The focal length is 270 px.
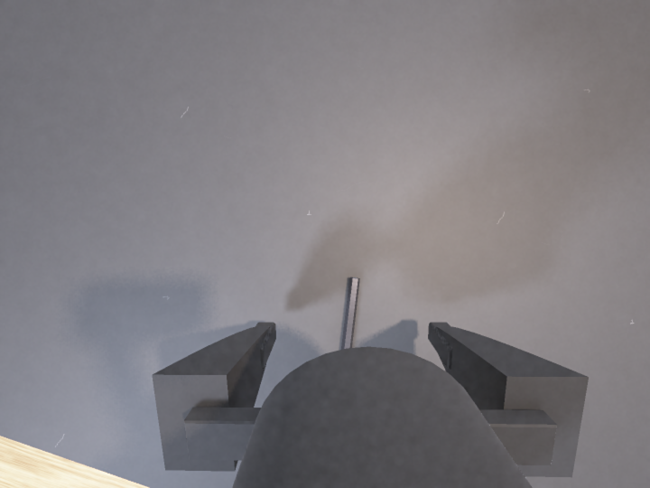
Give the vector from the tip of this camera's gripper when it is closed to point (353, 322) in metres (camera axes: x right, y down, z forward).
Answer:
(0.003, 0.000, 0.015)

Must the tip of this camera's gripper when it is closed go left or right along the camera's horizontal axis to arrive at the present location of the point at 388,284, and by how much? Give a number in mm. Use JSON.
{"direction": "right", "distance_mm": 24}

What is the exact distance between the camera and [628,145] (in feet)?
0.55

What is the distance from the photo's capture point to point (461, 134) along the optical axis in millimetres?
168

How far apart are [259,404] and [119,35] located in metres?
0.24

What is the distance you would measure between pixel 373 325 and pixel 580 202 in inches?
5.80

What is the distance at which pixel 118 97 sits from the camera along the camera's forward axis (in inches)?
6.57

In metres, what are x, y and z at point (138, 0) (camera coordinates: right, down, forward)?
(-0.117, -0.153, 0.171)

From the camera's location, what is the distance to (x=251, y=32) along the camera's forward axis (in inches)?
6.70

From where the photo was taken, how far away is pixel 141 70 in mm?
168

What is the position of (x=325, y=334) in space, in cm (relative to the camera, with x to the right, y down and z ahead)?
(0.0, 5.3, 16.0)

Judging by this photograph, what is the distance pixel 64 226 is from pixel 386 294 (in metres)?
0.20

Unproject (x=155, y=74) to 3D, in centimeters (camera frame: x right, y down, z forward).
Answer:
(-10.5, -10.5, 16.8)

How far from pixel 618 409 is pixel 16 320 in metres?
0.35

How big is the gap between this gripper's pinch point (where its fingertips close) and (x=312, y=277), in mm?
39

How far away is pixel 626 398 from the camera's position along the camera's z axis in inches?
6.28

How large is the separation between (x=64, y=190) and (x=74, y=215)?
0.02 m

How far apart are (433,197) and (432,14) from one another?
0.12m

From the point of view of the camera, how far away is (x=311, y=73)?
16.9 centimetres

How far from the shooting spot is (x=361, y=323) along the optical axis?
16.0 centimetres

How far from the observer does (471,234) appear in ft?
0.54
